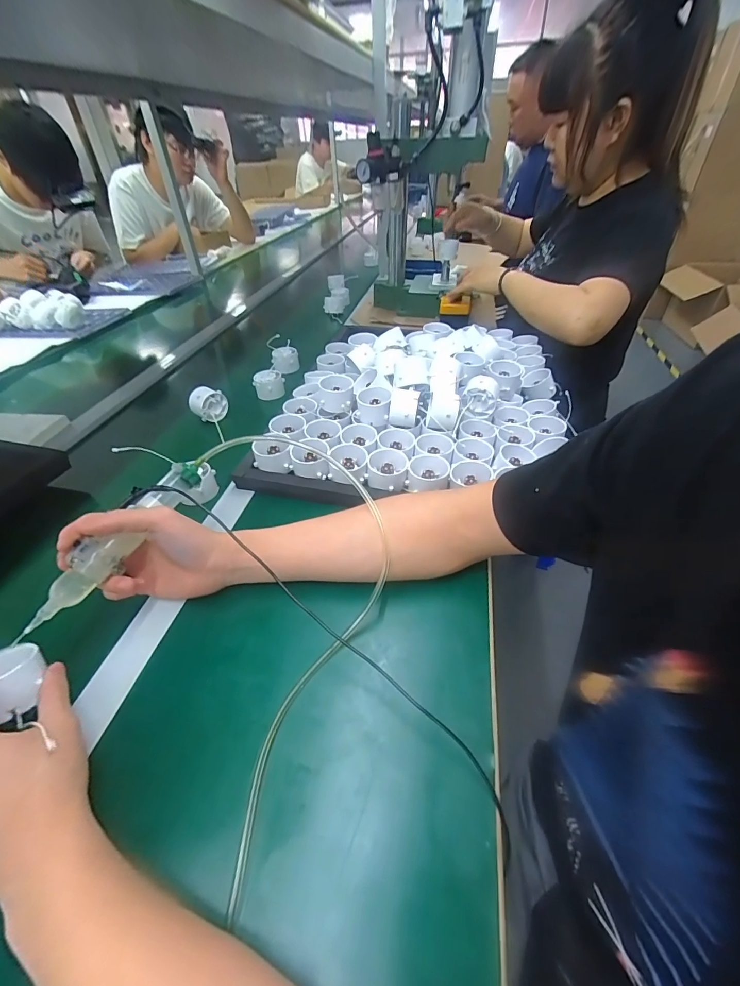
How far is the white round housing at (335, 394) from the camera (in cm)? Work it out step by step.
Opposite edges: (335, 374), (335, 415)
Actual span: about 6.1 cm
Span in the image = 415 - 374 = 41 px
Focal length: about 400 px
Distance from the camera = focal length * actual span / span in the image = 400 * 6.1 / 41 = 59.5 cm
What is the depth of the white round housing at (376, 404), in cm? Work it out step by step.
Opposite edges: (376, 386), (376, 428)
Actual span: about 6.0 cm
Span in the image = 428 - 386 = 42 px
Distance from the camera = focal length * actual span / span in the image = 400 * 6.0 / 42 = 57.1 cm
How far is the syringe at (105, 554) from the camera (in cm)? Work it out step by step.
Opposite edges: (12, 643), (200, 483)
Actual span: about 21.9 cm
Span in the image = sqrt((200 - 12)^2 + (643 - 483)^2) = 247 px
Distance from the camera = focal length * actual span / span in the image = 400 * 21.9 / 247 = 35.5 cm
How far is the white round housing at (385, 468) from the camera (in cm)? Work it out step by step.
Opposite edges: (388, 448), (388, 492)
Actual span: about 5.6 cm
Span in the image = 492 - 448 = 44 px
Distance from the camera = focal length * actual span / span in the image = 400 * 5.6 / 44 = 50.9 cm
